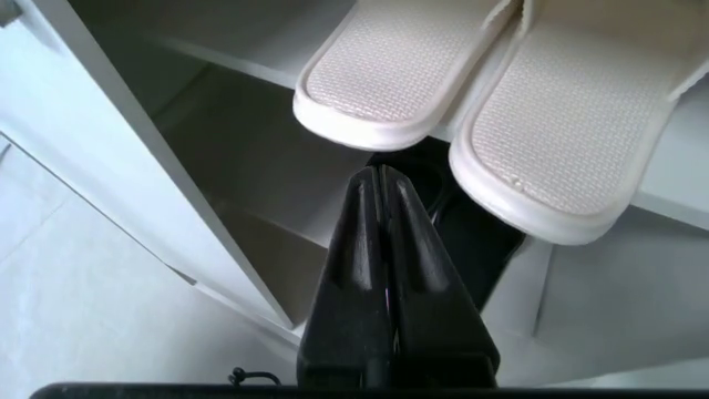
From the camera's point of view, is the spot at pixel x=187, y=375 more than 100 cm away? no
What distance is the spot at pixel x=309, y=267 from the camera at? 65.8 cm
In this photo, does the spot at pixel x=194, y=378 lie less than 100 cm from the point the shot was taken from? yes
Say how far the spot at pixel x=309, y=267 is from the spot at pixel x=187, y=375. 32.6 cm
